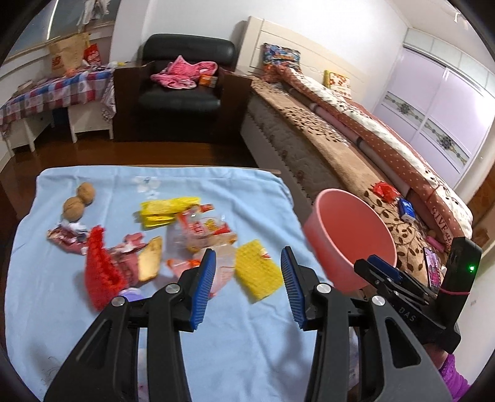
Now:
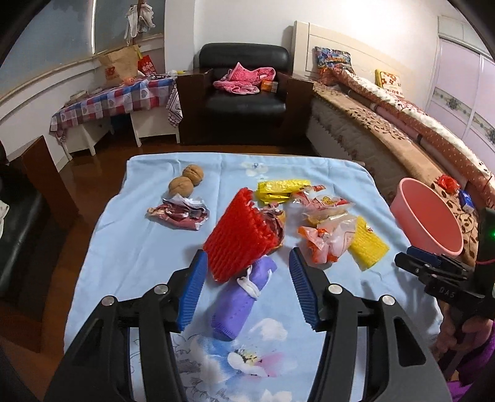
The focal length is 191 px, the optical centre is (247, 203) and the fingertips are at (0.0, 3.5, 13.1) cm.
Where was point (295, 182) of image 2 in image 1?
[181, 201]
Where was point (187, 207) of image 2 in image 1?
[72, 232]
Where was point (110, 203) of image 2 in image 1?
[21, 224]
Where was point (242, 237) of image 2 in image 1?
[96, 277]
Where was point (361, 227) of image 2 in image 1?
[254, 253]
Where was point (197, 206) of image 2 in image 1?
[81, 231]
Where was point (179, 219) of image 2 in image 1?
[68, 244]
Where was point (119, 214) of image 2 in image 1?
[27, 236]
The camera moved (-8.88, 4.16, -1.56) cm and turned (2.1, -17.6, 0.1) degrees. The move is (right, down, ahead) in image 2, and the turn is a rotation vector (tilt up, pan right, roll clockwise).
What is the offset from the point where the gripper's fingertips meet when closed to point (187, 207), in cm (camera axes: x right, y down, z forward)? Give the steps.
Same point in image 1: (72, 232)
Lens distortion: too large to triangulate
Depth ≈ 25.1 cm
Right of the camera ≈ -8.3 cm
Down from the camera ≈ 0.4 cm
Offset = (right, down, depth) − fingertips = (-8.3, 0.4, 25.1) − (0.0, 3.5, 13.1) = (-8.3, -3.1, 12.0) cm
Would closing now pinch that exact spot? no
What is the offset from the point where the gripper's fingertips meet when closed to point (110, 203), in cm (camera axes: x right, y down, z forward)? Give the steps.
Same point in image 1: (21, 224)
Lens distortion: too large to triangulate
Depth ≈ 24.1 cm
Right of the camera ≈ -21.3 cm
Down from the camera ≈ -0.1 cm
Offset = (right, down, depth) − fingertips = (-21.3, -0.1, 24.1) − (0.0, 3.5, 13.1) = (-21.3, -3.6, 11.0) cm
Would closing now pinch that exact spot? no
